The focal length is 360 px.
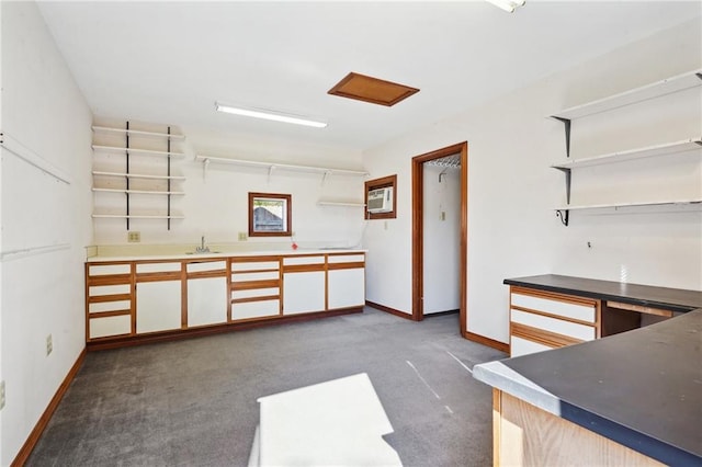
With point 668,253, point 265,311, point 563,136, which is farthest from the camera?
point 265,311

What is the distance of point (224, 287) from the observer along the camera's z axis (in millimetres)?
4117

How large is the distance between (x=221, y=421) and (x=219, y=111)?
3.04 m

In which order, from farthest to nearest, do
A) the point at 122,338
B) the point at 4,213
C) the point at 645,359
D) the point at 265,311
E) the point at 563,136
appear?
the point at 265,311 > the point at 122,338 > the point at 563,136 > the point at 4,213 > the point at 645,359

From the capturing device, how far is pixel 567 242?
2883 millimetres

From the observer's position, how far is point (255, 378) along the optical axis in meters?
2.82

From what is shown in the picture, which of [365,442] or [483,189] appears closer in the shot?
[365,442]

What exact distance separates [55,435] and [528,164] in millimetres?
3918

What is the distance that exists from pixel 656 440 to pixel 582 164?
2693mm

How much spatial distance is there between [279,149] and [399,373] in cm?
353

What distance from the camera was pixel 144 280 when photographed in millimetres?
3691

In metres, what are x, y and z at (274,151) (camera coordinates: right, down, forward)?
(-1.09, -1.17, 5.09)

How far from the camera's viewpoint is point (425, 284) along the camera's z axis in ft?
15.7

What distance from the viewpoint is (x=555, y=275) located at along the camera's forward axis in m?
2.93

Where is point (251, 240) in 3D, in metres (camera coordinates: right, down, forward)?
(-1.38, 0.10, 4.93)

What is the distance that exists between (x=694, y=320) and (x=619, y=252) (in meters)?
1.45

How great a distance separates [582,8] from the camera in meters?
2.15

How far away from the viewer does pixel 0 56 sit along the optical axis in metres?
1.64

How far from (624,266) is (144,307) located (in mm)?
4281

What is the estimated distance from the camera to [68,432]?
2.07 m

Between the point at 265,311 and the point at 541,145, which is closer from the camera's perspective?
the point at 541,145

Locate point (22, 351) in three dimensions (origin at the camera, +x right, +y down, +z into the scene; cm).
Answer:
(-170, 61, 184)

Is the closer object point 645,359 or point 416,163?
point 645,359
